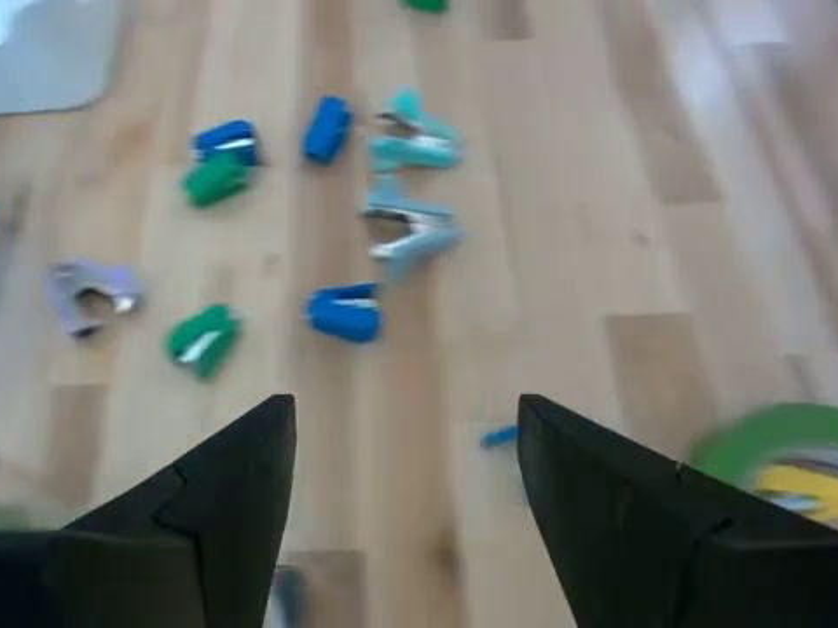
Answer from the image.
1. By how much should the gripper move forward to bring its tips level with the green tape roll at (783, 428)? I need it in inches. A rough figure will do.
~5 inches
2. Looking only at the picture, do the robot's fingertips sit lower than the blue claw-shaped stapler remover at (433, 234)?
yes
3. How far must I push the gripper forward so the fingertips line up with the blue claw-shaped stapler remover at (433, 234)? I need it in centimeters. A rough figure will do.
~22 centimeters
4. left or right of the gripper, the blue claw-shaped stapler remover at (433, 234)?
right
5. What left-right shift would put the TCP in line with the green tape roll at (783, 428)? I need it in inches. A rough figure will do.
right: 7 inches
